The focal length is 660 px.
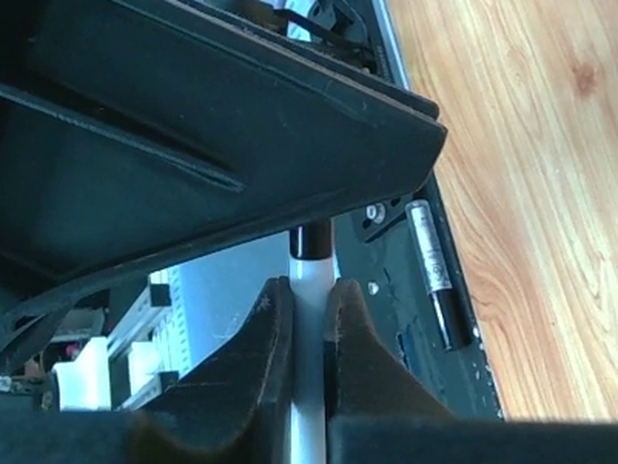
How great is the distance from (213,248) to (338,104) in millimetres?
34

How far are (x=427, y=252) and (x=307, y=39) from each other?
219mm

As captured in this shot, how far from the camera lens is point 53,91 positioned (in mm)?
112

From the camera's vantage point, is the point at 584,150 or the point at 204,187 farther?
the point at 584,150

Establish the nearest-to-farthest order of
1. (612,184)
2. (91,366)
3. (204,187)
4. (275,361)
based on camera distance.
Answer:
(275,361), (204,187), (612,184), (91,366)

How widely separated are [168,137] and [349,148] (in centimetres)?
3.1

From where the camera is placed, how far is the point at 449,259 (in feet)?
1.257

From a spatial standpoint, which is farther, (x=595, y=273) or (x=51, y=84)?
(x=595, y=273)

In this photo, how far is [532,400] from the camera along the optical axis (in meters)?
0.328

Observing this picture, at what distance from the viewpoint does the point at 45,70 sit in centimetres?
11.4

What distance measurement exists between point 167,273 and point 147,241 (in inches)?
28.85

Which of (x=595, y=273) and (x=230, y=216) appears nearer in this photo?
(x=230, y=216)

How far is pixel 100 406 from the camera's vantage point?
100.4cm

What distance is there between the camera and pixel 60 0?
0.111 metres

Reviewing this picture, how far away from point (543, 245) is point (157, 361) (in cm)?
64.4

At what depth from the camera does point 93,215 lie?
4.82 inches

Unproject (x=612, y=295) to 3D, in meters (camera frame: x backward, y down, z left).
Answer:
(-0.288, 0.028, -0.135)

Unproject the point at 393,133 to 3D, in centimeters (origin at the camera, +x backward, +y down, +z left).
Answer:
(-11.3, -1.7, -1.5)

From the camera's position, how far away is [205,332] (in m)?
0.725

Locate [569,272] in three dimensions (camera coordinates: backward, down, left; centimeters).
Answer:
(-30.9, 1.9, -12.4)

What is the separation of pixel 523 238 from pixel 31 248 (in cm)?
26.4

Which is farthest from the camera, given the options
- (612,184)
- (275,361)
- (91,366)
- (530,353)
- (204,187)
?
(91,366)

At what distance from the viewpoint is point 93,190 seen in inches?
4.77
